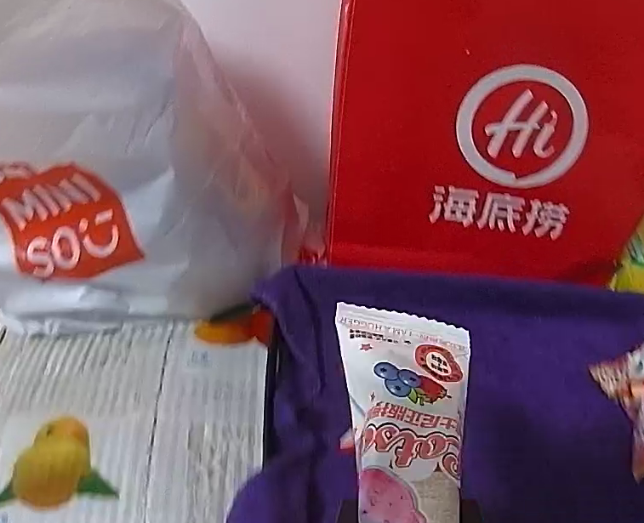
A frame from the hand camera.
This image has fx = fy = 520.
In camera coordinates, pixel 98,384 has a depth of 32.5 centimetres.
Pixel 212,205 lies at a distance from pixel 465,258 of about 18.1 centimetres.
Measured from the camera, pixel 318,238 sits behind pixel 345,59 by 16.2 centimetres.
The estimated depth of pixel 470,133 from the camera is 31.1 centimetres.
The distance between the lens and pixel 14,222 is 29.5 centimetres.
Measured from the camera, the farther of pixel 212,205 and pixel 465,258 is pixel 465,258.
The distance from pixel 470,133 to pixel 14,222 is 28.9 centimetres.
